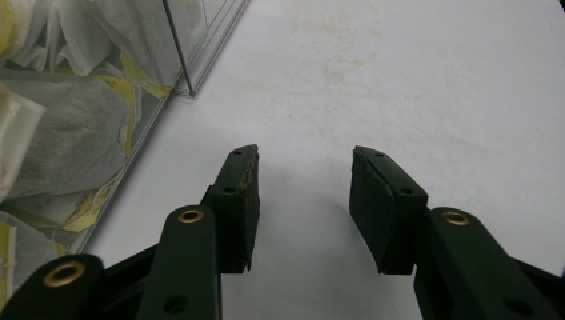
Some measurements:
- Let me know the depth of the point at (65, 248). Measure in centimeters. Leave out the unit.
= 9.4
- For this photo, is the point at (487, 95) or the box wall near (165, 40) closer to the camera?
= box wall near (165, 40)
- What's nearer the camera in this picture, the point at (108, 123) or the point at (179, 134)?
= point at (108, 123)
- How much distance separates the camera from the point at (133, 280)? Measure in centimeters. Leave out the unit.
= 6.2
